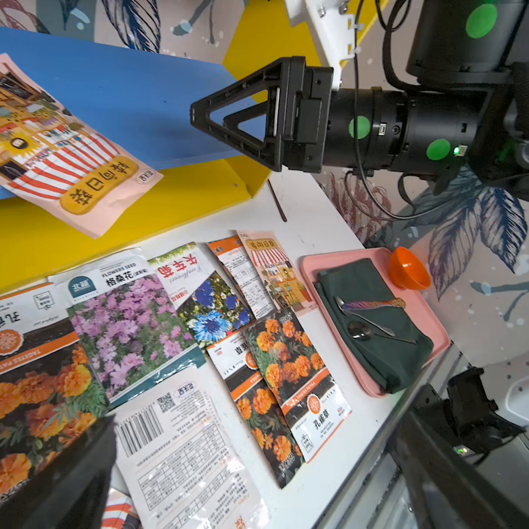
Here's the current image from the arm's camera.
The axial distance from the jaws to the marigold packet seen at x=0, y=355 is 145 mm.
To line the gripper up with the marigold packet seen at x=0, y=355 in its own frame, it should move 237 mm to the left and 111 mm down.
